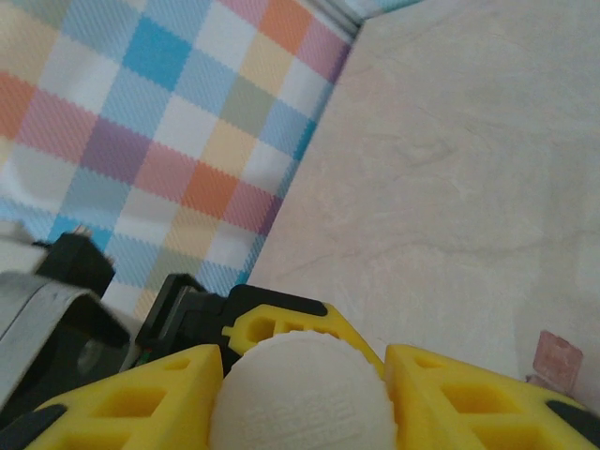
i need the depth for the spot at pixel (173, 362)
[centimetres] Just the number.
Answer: 8.1
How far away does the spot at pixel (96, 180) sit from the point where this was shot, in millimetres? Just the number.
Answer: 605
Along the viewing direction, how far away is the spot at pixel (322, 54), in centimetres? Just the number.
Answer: 74.3
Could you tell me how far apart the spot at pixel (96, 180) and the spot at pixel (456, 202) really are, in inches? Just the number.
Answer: 21.5
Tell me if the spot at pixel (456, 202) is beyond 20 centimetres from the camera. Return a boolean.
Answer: True
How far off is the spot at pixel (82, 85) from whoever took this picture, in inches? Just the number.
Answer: 22.2
